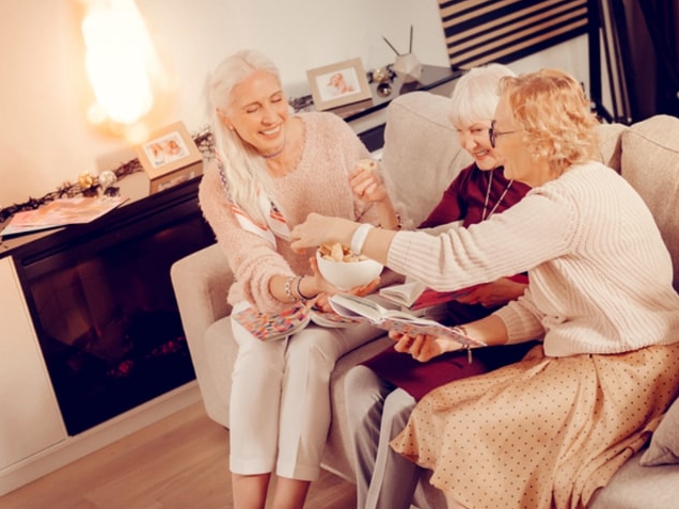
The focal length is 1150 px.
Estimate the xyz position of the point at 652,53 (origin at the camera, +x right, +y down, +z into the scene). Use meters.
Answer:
(1.34, -0.86, 4.85)

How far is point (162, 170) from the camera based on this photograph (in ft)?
12.9

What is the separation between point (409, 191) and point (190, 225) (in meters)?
0.90

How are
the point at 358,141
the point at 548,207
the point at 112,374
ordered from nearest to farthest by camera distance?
the point at 548,207
the point at 358,141
the point at 112,374

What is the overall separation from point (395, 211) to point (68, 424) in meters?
1.40

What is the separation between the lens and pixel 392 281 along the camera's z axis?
124 inches

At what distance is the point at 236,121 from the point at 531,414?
116 cm

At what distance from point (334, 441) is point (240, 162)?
758mm

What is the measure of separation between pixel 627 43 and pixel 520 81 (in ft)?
8.54

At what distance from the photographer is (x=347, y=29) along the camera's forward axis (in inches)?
177

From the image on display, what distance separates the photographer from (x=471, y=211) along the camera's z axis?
2.81m

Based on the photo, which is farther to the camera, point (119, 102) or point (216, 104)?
point (119, 102)

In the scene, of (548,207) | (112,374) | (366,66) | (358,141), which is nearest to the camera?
(548,207)

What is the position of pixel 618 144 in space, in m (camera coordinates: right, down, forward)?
(0.66, -0.26, 2.70)

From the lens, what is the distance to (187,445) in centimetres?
373

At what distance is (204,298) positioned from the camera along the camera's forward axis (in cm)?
338

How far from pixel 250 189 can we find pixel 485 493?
3.63ft

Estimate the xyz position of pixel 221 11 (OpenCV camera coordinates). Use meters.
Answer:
(-0.42, -0.88, 4.21)

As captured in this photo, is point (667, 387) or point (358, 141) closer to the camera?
point (667, 387)

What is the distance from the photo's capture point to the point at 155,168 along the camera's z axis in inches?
154

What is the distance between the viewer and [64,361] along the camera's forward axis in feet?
12.2

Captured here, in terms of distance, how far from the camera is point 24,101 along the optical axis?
3.87 metres
